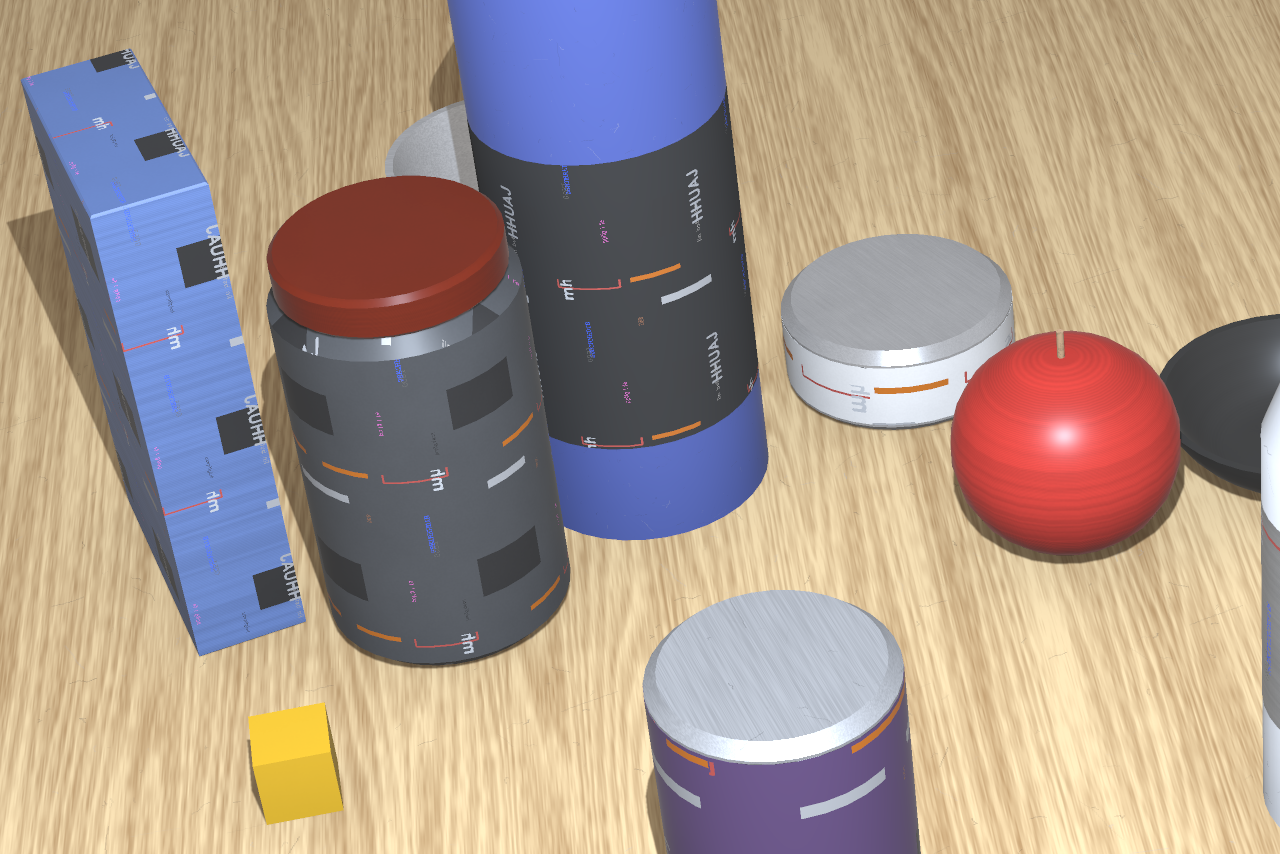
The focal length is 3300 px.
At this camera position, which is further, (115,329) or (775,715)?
(115,329)

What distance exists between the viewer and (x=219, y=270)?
1062 millimetres

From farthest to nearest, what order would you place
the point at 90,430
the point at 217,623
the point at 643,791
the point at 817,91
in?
1. the point at 817,91
2. the point at 90,430
3. the point at 217,623
4. the point at 643,791

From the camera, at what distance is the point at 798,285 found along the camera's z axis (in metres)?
1.221

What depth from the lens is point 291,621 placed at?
1.145 meters

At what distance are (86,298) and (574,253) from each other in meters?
0.172

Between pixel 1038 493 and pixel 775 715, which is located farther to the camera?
pixel 1038 493

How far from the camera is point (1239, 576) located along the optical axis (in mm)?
1110

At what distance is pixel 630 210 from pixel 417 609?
0.150 metres

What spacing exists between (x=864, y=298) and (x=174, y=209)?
28.3cm

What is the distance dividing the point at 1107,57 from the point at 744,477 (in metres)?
0.330

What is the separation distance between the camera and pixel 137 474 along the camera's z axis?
115.0 centimetres

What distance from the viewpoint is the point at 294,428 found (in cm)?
108.7

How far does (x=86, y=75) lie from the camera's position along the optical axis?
111.0 cm

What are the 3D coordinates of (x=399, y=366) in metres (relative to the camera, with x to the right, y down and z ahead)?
(-0.076, -0.019, 1.041)

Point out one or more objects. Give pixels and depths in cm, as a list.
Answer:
- box [166, 347]: 106.9 cm
- jar [418, 418]: 105.4 cm

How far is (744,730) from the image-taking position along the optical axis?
90.8cm

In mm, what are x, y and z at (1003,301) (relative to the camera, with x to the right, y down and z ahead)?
(132, -46, 1200)
